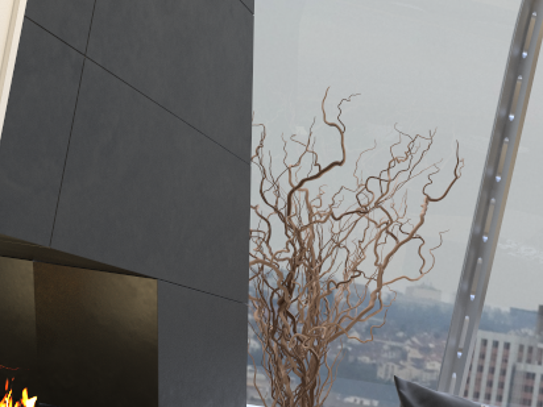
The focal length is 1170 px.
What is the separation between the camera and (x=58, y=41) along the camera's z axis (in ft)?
8.43

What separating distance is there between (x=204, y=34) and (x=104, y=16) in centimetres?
61

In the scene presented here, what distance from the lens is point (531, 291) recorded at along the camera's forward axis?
18.8ft

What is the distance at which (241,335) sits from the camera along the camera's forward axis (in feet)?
12.9

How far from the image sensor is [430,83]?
5568mm

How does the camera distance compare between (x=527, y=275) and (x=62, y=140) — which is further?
(x=527, y=275)

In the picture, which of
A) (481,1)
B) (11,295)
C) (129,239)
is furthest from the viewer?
(481,1)

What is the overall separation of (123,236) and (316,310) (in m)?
1.93

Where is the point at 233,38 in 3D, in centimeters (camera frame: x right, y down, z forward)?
(-11, -49, 354)

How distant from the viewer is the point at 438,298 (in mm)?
5746

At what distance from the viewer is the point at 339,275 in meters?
5.73

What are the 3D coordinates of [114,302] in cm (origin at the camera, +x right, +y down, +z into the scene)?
(-43, 27, 328)

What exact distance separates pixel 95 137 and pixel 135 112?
209 mm

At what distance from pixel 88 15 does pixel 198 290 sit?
1.10 m

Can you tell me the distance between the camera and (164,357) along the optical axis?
10.9 feet

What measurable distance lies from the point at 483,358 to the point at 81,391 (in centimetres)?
290

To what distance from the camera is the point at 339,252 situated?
5.71 m

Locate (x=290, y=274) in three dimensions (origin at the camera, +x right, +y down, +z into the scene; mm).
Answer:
(75, 275, 4518)

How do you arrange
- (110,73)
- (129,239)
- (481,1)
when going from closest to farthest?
1. (110,73)
2. (129,239)
3. (481,1)

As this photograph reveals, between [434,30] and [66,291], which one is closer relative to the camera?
[66,291]

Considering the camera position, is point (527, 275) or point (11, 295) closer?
point (11, 295)

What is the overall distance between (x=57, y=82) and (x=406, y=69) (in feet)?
10.5

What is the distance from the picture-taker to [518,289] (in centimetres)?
573
